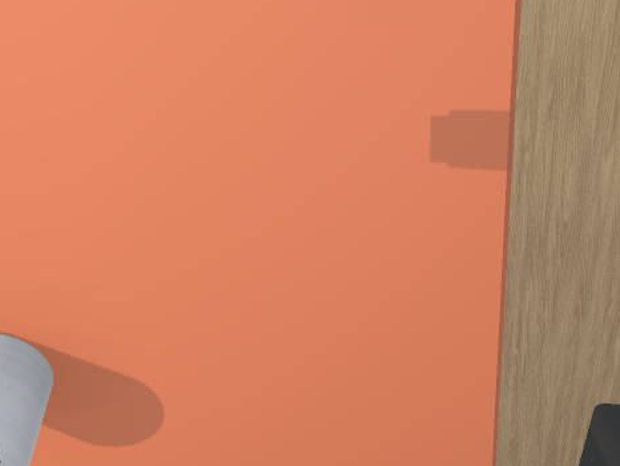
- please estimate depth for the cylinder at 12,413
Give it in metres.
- Approx. 0.250 metres
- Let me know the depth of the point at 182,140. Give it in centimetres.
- Approx. 22.8 centimetres
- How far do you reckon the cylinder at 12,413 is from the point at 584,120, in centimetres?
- Approx. 119.0 centimetres
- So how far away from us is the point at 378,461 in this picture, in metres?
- Approx. 0.319 metres
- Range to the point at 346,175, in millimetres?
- Approx. 237 millimetres
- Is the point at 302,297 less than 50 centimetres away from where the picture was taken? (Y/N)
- Y
